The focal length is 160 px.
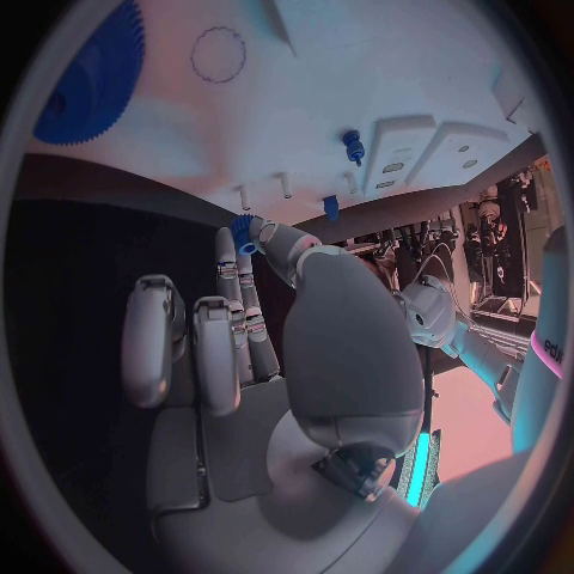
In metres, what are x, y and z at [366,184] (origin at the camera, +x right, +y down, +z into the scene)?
(0.105, -0.101, 0.170)

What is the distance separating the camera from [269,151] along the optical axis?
11.0 centimetres

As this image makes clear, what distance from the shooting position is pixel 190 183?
11.9cm

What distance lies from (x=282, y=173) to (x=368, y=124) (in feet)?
0.276

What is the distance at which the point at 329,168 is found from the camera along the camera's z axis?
0.472ft

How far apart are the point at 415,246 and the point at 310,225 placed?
63.3 centimetres

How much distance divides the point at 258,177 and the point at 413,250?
81.6 centimetres

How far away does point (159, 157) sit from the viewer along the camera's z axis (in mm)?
79

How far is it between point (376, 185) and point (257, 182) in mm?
147

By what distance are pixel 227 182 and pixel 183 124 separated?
70mm

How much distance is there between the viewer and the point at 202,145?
0.283ft

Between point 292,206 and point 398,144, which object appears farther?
point 292,206

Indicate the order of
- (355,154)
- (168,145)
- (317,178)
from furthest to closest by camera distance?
(317,178) → (355,154) → (168,145)

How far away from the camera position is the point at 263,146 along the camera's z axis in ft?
0.341

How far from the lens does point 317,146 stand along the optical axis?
113 millimetres

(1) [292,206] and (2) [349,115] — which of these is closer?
(2) [349,115]

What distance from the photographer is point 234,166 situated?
0.388 ft

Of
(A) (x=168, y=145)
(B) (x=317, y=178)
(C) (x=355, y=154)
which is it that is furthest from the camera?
(B) (x=317, y=178)

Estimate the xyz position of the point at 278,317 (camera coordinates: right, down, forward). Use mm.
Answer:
(-30, 184, 1200)

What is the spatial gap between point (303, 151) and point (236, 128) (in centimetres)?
5.9

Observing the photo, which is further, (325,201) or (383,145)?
(325,201)

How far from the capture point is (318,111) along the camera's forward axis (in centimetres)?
8.0

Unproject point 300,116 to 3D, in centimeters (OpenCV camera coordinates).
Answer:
(1.2, -8.8, 8.3)
